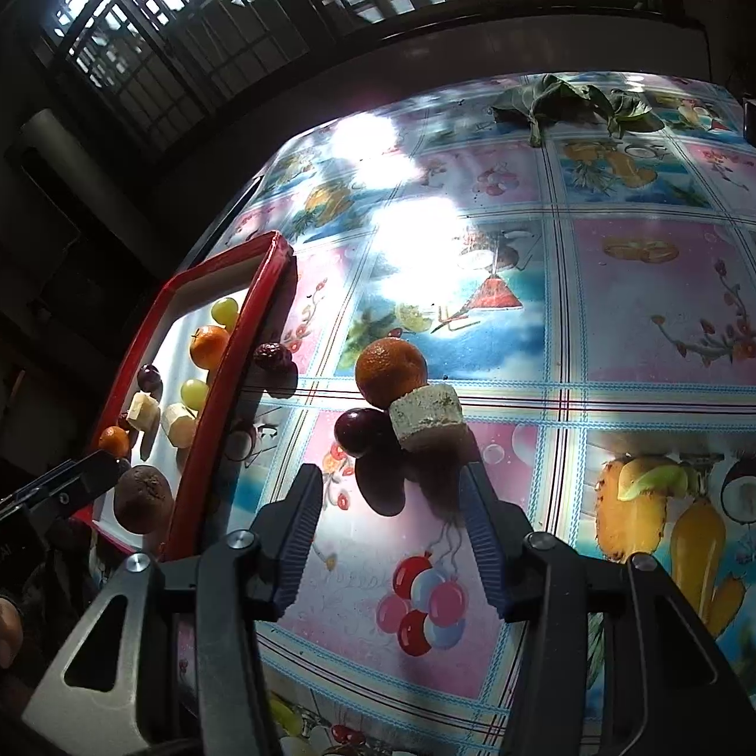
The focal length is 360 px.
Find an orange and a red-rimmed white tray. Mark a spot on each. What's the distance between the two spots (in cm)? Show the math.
Orange: at (391, 368), depth ≈ 16.4 cm
Red-rimmed white tray: at (184, 310), depth ≈ 36.8 cm
Difference in the image plane ≈ 25.5 cm
Depth difference = 36.8 − 16.4 = 20.4 cm
Straight-line distance = √(difference in the image plane² + depth difference²) = √(25.5² + 20.4²) = 32.7 cm
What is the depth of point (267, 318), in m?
0.281
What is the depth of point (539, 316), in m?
0.179
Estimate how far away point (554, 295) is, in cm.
18.1
